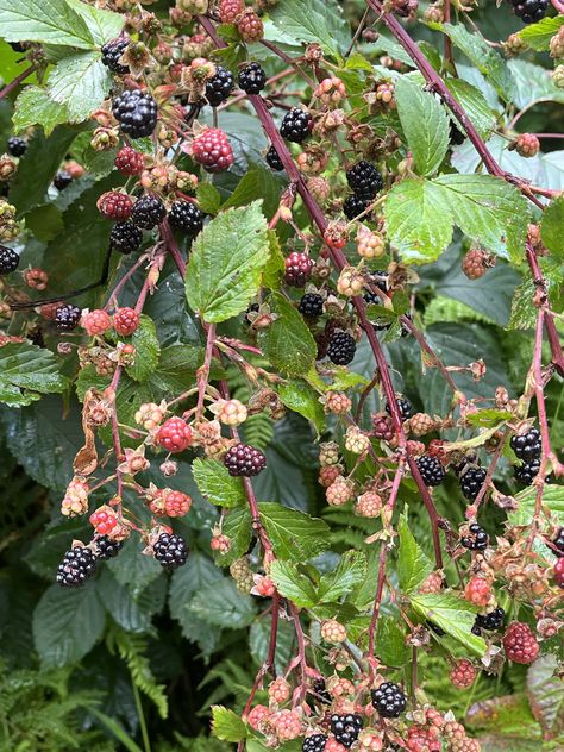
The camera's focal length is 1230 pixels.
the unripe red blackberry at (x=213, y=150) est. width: 19mm
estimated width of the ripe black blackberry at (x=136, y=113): 20mm
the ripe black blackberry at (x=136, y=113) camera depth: 505mm
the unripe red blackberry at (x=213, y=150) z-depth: 530mm
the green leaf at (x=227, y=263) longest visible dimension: 55mm
